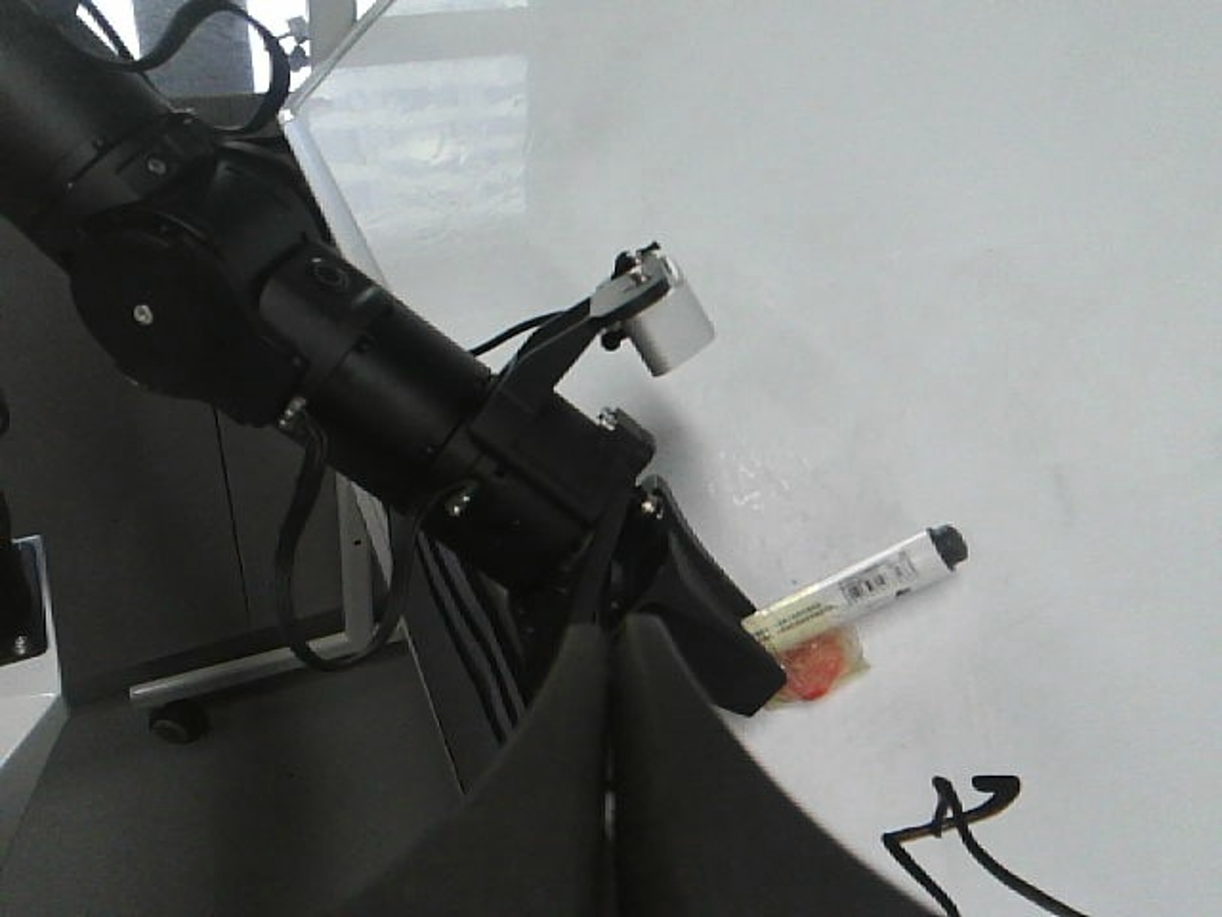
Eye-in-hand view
1. I need the length of the marker. (Unit: cm) Answer in a sentence.
It's about 7.6 cm long.
2. In the real world, how wide is the marker in cm? Tell me briefly.
Probably around 1.6 cm.
